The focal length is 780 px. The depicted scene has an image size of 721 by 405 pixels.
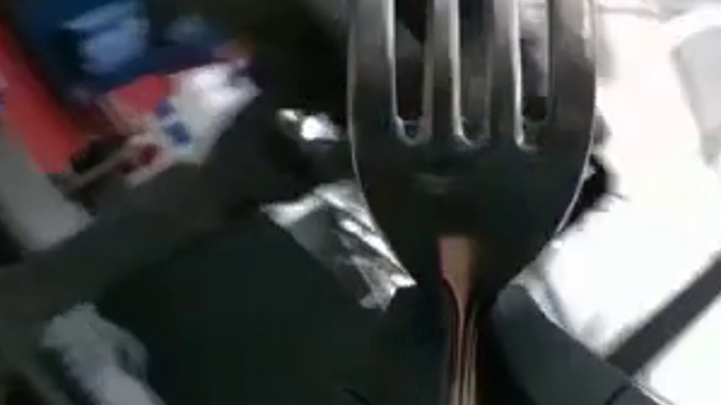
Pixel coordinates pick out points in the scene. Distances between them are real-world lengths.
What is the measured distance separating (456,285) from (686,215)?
2832mm

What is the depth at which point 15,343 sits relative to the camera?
1.509ft

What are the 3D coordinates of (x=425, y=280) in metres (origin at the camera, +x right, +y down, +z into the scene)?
(0.008, 0.010, 0.101)

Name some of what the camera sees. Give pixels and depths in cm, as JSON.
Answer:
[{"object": "fork", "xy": [469, 194], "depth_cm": 10.2}]

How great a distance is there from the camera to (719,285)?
2.185ft

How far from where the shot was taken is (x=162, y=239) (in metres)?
0.508

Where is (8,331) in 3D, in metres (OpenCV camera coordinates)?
(-0.205, 0.075, 0.460)

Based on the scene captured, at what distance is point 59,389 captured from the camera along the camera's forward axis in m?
0.929

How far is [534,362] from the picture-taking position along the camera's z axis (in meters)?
0.080

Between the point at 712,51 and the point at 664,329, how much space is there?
2.029 m

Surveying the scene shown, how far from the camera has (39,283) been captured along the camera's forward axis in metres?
0.477

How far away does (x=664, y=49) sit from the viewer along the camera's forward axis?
2.526 metres

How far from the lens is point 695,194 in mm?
2679
